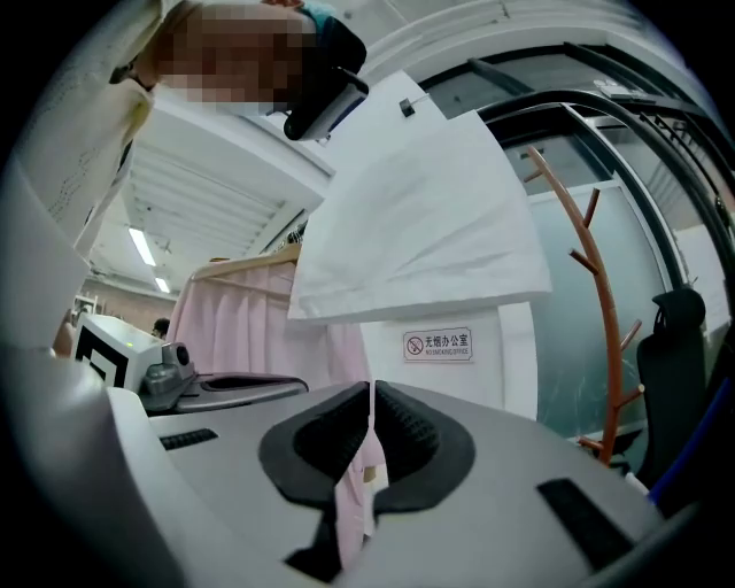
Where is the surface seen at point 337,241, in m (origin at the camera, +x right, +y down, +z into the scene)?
(-0.063, -0.098, 0.297)

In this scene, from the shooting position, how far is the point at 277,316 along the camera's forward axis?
368 millimetres

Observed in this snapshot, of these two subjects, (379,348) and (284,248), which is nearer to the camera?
(284,248)

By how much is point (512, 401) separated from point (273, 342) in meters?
0.65

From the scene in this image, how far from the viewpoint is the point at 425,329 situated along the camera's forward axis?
60.7cm

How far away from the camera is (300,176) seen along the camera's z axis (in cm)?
114.8

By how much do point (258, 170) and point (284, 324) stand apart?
1.30 metres

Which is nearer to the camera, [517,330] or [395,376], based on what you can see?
[517,330]

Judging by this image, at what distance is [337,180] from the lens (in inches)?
50.20

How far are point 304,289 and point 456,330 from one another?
0.48 metres

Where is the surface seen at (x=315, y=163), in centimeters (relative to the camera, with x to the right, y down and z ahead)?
(-49.5, -115.0, 124.8)

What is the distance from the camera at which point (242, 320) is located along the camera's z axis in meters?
0.30

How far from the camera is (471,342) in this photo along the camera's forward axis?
19.74 inches

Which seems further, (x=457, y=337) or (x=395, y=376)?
(x=395, y=376)

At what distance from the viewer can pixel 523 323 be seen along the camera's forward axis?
15.70 inches

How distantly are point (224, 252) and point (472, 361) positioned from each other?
3.51 metres

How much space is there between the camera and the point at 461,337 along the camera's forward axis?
526 millimetres

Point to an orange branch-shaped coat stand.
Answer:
[610,324]
